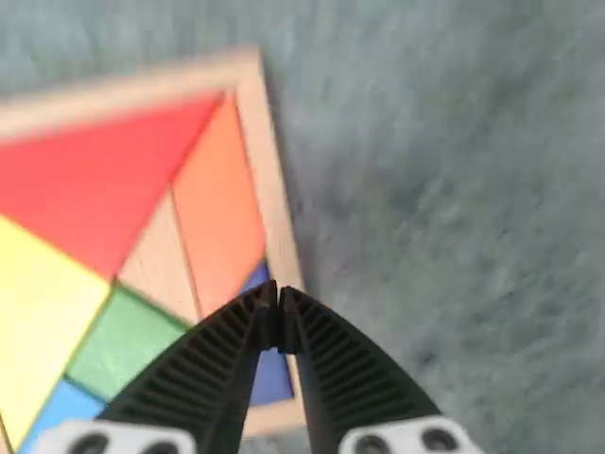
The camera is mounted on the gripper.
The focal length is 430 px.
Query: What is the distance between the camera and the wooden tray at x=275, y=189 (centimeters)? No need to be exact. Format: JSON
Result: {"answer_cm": 14}
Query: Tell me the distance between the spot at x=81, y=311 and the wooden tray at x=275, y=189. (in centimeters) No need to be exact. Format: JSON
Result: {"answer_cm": 8}
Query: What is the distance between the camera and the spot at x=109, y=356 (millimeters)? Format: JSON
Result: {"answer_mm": 147}
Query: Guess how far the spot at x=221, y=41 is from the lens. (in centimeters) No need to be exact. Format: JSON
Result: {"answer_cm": 14}
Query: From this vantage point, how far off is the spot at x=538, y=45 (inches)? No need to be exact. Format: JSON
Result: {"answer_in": 5}
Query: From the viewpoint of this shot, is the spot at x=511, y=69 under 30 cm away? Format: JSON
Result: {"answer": true}
